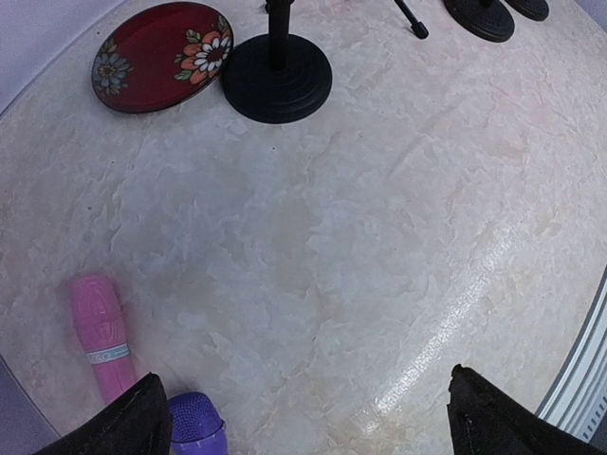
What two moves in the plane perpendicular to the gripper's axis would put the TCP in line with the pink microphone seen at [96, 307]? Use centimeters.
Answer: Left by 16.3 centimetres; down by 6.6 centimetres
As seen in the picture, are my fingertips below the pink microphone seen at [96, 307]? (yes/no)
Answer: Yes
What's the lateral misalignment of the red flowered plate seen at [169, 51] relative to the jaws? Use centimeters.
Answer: Left by 14.6 centimetres
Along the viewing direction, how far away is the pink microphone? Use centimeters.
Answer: Around 22.2 centimetres
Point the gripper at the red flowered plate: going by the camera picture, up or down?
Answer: Up
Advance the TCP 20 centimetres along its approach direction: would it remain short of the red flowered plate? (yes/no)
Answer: Yes
